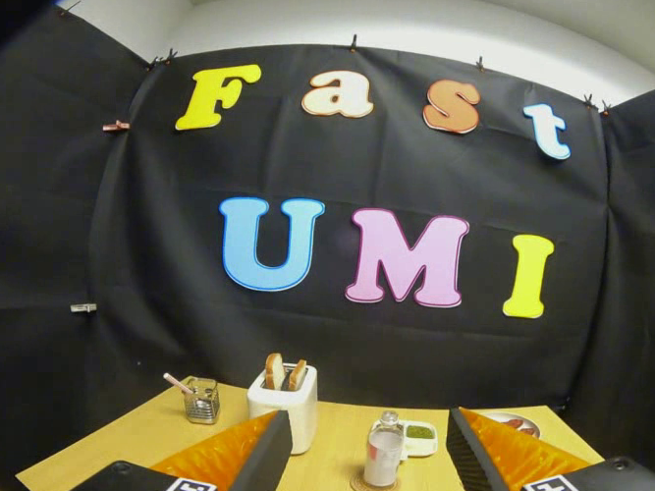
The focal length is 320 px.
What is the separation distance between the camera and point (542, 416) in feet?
2.031

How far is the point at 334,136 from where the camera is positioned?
96.3 cm

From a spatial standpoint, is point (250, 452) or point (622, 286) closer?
point (250, 452)

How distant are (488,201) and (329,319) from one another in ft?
2.109

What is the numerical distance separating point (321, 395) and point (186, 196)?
829 mm

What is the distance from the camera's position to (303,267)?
3.016 feet

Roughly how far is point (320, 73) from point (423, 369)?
119.2 centimetres

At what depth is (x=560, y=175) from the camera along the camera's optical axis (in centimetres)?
91.0

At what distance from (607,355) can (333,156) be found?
1.237 m

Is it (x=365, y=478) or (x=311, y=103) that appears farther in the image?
(x=311, y=103)

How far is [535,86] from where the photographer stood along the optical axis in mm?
958

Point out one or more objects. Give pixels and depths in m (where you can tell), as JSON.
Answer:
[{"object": "plate", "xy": [518, 422]}, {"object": "white toaster", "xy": [286, 405]}, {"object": "small glass jar", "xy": [201, 400]}, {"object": "round cork coaster", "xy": [371, 490], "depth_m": 0.398}]

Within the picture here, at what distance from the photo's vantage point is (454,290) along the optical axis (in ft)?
2.892

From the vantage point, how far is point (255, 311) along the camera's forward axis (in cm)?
91.7

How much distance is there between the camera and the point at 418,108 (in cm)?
96.0

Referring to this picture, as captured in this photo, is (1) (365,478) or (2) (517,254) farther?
(2) (517,254)

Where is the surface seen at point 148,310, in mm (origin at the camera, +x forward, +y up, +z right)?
(927, -222, -600)

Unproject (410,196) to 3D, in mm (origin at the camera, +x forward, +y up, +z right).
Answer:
(924, 170, 242)
